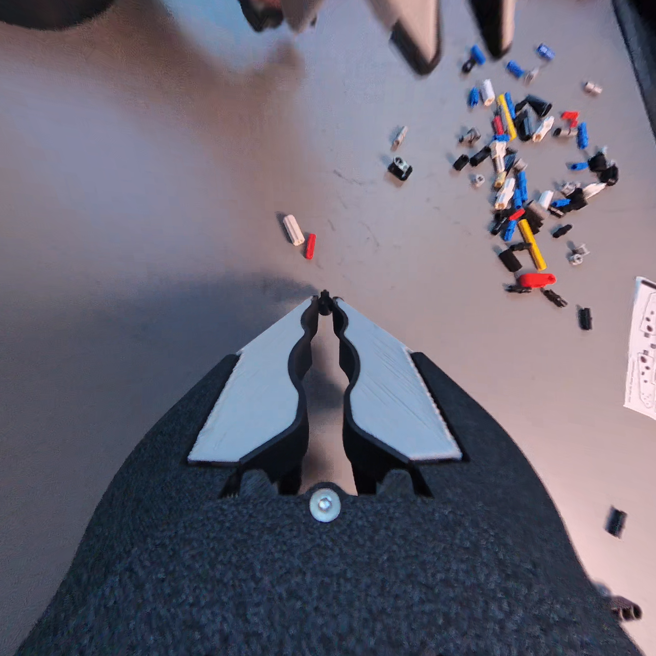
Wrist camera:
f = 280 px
What's the range from the camera to the point at (492, 142)? In mm, please. Digits only.
211
Find the distance between the point at (486, 397) and the camera. In mm, please. Digits only.
172
Need depth of the point at (429, 17) from the camera. In mm, please. Digits only.
76
How far is the point at (167, 292) away from the point at (492, 142)? In mm, please. Digits only.
252
